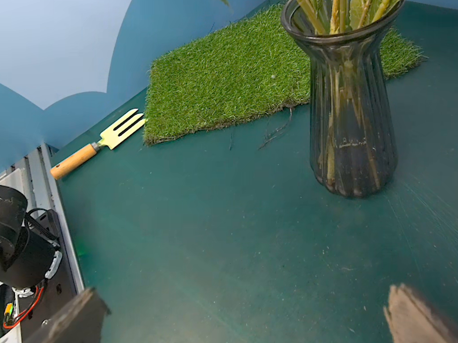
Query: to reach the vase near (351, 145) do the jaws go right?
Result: Yes.
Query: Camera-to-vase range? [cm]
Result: Roughly 32.3 centimetres.
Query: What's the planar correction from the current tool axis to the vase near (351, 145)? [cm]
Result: 11.9 centimetres right, 5.8 centimetres down.
